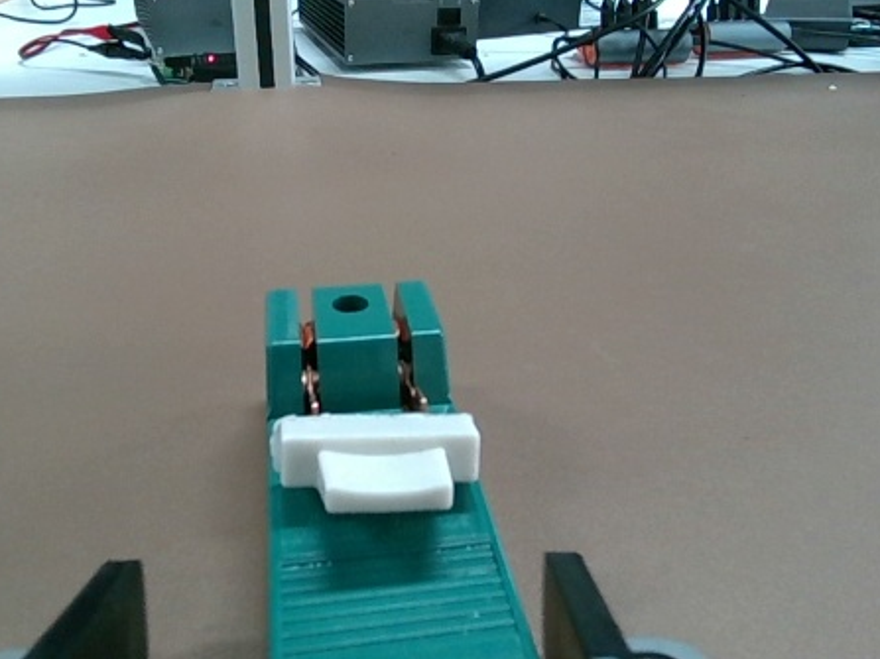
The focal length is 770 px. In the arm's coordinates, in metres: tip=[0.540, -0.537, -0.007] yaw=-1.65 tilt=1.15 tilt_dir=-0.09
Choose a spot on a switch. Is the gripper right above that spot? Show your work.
Switch: pixel (382, 567)
Where the gripper would land: (346, 579)
Error right in the image ≈ 0.008 m
Error up in the image ≈ -0.023 m
Image right, in the arm's axes = (cos(yaw), sin(yaw)) = (cos(-1.65), sin(-1.65)) = (-0.079, -0.997)
Image up, in the arm's axes = (-sin(yaw), cos(yaw)) = (0.997, -0.079)
Move = error right * image right + error up * image up = 0.008 * (-0.079, -0.997) + (-0.023) * (0.997, -0.079) = (-0.024, -0.006) m
New position = tip + move = (0.540, -0.537) + (-0.024, -0.006) = (0.516, -0.543) m
Length of the move = sqrt((-0.024)^2 + (-0.006)^2) = 0.025 m
Lined up (within 0.02 m)? 0.025 >= 0.02, so no
